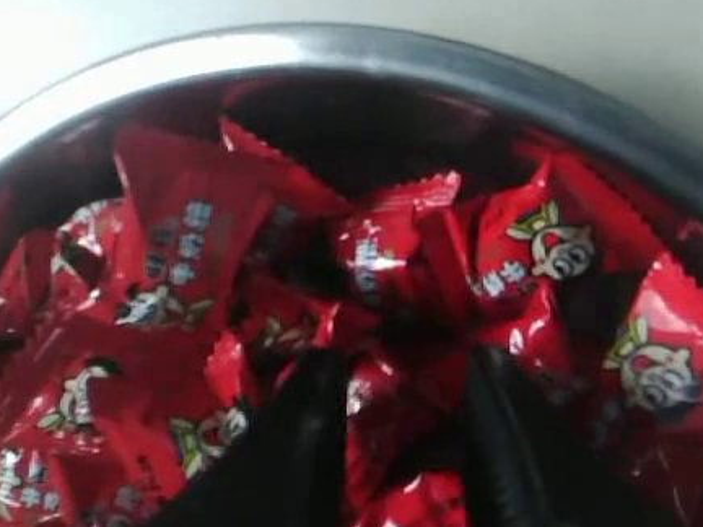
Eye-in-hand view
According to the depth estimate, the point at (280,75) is 129 mm from the camera.
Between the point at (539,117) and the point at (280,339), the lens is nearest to the point at (539,117).
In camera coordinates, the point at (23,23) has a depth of 194 mm.
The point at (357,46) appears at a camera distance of 121 mm.
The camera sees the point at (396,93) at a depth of 124 mm.
